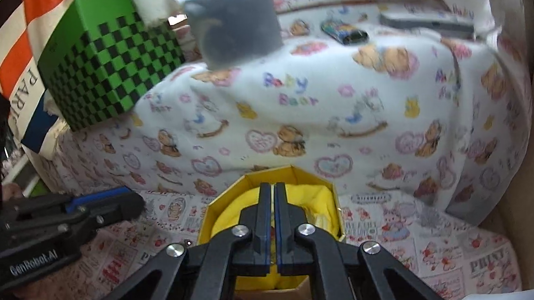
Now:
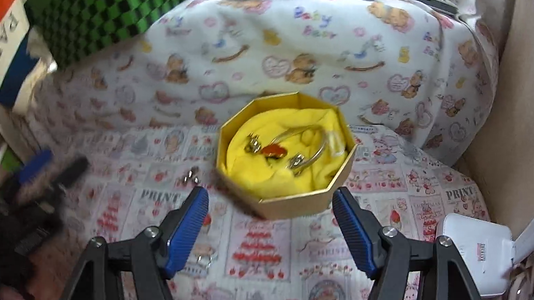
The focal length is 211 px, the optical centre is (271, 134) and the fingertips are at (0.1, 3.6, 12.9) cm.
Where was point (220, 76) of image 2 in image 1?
[208, 151]
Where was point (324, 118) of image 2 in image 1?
[317, 197]
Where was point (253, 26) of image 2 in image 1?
[225, 100]
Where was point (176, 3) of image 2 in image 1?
[167, 72]
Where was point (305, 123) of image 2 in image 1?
[297, 201]
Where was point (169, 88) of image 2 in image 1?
[166, 160]
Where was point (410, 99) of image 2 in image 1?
[428, 157]
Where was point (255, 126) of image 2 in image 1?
[245, 205]
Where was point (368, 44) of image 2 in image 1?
[360, 104]
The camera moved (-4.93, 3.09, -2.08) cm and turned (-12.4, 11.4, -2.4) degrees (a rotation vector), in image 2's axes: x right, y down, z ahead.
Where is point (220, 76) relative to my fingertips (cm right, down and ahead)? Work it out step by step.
Same point in image 1: (208, 151)
Lens distortion: small
Without the rotation = (208, 151) rotated by (12.4, -11.4, 2.4) degrees = (158, 101)
Parallax in x = 158 − 220 = -62 px
Pixels from centre = 158 − 271 = -113 px
Depth = (focal length × move right − pixels from centre × move ahead) ÷ parallax = (211 × (-4.93) − (-113) × (-2.08)) ÷ (-62) = (-1040.23 − 235.04) ÷ (-62) = -1275.27 ÷ (-62) = 20.6 cm
Right of the camera ≈ -5.2 cm
Down from the camera ≈ -5.9 cm
From the fingertips = (right, down, depth) − fingertips = (-5.2, -5.9, 20.6) − (0.1, 3.6, 12.9) = (-5.3, -9.5, 7.7) cm
Would the fingertips close on that exact spot? no
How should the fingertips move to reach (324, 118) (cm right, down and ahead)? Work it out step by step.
Same point in image 1: (317, 197)
Lens distortion: small
Without the rotation = (317, 197) rotated by (12.4, -11.4, 2.4) degrees = (272, 150)
Parallax in x = 272 − 324 = -52 px
Pixels from centre = 272 − 271 = 1 px
Depth = (focal length × move right − pixels from centre × move ahead) ÷ parallax = (211 × (-4.93) − 1 × (-2.08)) ÷ (-52) = (-1040.23 − (-2.08)) ÷ (-52) = -1038.15 ÷ (-52) = 20.0 cm
Right of the camera ≈ 5.2 cm
Down from the camera ≈ -1.6 cm
From the fingertips = (right, down, depth) − fingertips = (5.2, -1.6, 20.0) − (0.1, 3.6, 12.9) = (5.1, -5.2, 7.1) cm
Would the fingertips close on that exact spot? no
